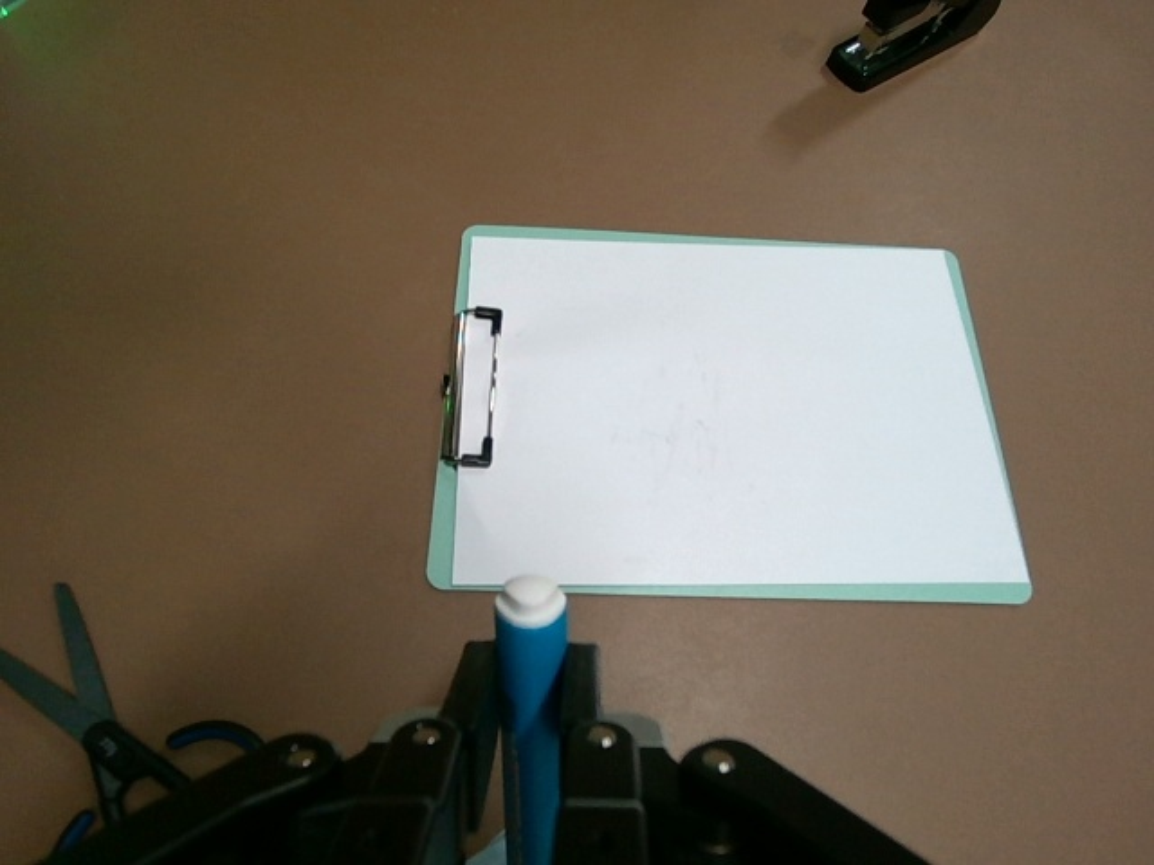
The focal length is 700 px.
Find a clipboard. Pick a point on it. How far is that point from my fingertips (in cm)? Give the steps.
Where the fingertips would meet: pixel (535, 689), depth: about 16.4 cm
Clipboard: pixel (687, 415), depth: about 38.5 cm
Ahead = object depth - fingertip depth = 38.5 - 16.4 = 22.1 cm
Right of the fingertips: about 6.9 cm
Down from the fingertips: about -7.1 cm
Straight-line distance = sqrt(ahead^2 + right^2 + down^2) = sqrt(22.1^2 + 6.9^2 + (-7.1)^2) = 24.2 cm
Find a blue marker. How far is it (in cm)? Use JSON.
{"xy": [531, 604], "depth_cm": 14.2}
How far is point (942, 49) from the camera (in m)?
0.512
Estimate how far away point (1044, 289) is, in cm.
43.6
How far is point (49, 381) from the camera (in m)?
0.376
